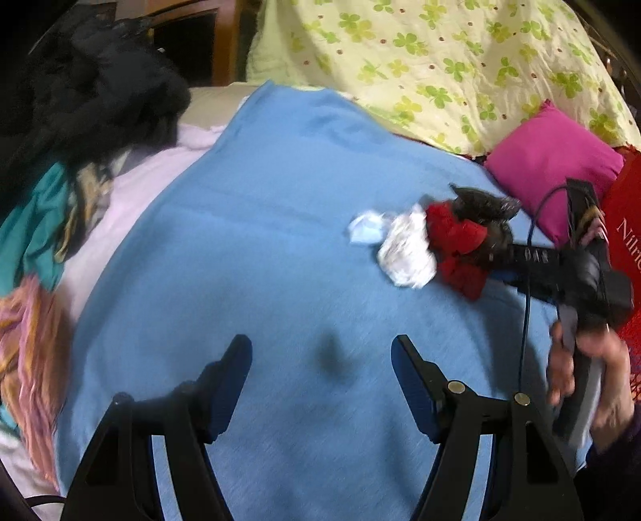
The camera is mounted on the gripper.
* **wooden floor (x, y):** No wooden floor in this image.
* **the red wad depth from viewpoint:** 22.0 centimeters.
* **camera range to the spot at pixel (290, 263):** 22.2 centimeters.
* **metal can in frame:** Nope.
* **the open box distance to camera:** Not in the image.
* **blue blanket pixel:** (248, 224)
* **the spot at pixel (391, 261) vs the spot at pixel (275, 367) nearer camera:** The spot at pixel (275, 367).
